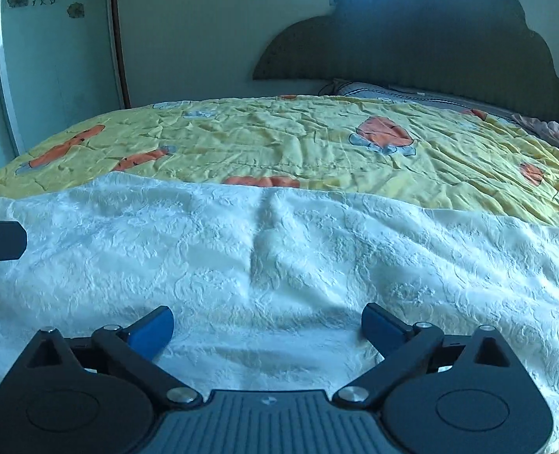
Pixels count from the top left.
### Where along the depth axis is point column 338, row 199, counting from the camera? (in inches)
8.6 inches

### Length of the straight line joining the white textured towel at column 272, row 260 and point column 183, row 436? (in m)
0.139 meters

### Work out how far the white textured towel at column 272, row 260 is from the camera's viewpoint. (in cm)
17.9 centimeters

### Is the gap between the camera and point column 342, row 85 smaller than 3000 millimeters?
yes

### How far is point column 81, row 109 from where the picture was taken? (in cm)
105.2 centimeters

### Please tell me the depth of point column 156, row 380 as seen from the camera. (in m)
0.058 meters

